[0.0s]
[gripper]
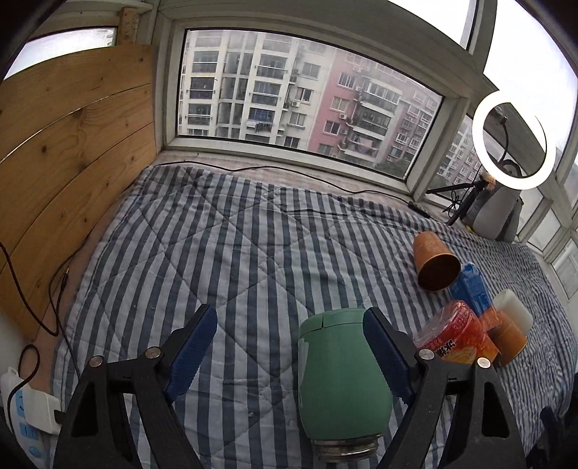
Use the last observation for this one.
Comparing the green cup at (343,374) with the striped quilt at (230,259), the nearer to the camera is the green cup.
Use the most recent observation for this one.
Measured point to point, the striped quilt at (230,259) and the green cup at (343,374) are 7.0in apart.
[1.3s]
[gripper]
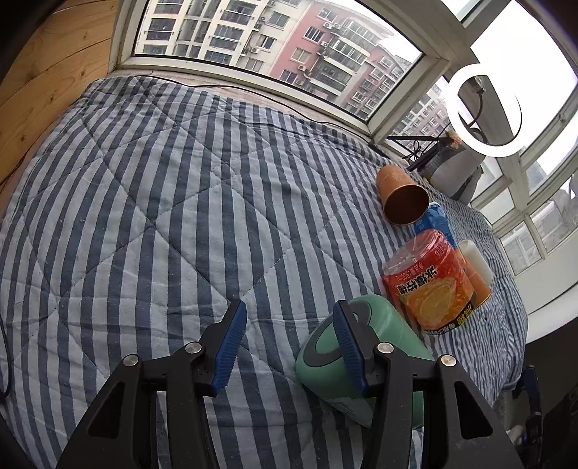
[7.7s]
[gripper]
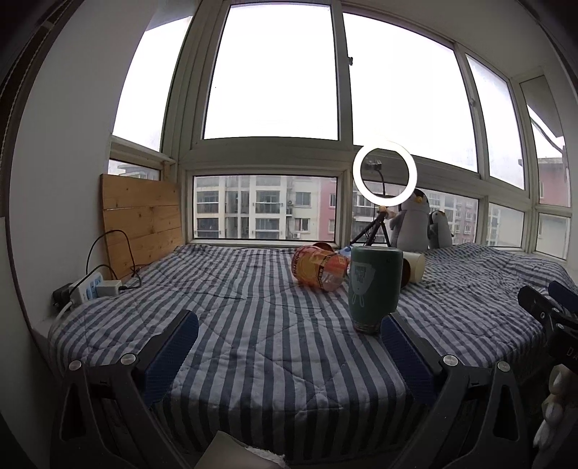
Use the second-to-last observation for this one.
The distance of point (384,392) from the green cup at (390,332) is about 2.2in.
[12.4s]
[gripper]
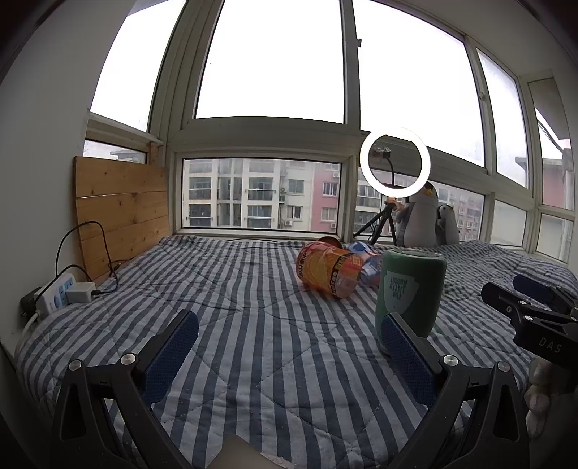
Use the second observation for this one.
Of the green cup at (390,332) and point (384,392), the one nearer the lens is point (384,392).
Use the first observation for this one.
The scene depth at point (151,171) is 13.0in.
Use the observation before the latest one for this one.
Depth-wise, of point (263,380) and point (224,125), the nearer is point (263,380).
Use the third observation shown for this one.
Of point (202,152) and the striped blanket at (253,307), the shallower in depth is the striped blanket at (253,307).
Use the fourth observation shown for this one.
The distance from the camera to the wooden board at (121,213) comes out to 18.1in.
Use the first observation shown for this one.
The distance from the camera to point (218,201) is 12.6in.
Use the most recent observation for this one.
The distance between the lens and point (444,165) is 31.0in.
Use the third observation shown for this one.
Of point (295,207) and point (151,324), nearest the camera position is point (151,324).
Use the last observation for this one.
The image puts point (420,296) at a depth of 7.4in.
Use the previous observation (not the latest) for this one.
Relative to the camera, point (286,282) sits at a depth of 19.4in.
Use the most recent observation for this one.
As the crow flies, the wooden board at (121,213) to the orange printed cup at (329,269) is 21.0in.
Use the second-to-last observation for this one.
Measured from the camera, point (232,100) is 31.6in away.
